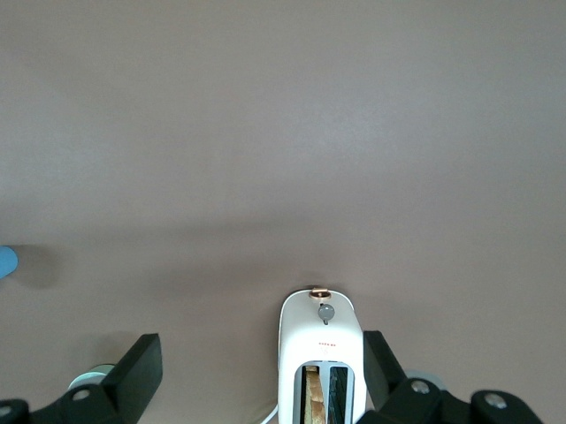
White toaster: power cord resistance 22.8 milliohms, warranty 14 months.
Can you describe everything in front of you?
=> I see a mostly empty, plain beige-grey surface with a white toaster at the bottom, holding a brown bread-like piece in a slot. My two black gripper fingers reach in from the bottom, with a pale rounded object partly hidden behind the left one. A blue rounded object pokes in at the left edge.
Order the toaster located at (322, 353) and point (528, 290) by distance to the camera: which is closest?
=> the toaster located at (322, 353)
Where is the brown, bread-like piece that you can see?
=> It is in one of the slots of the white toaster.
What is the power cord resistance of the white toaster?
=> 22.8 milliohms
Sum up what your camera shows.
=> A white two-slot toaster sits on a plain beige-grey surface near my black gripper fingers, with a few partly visible objects around.
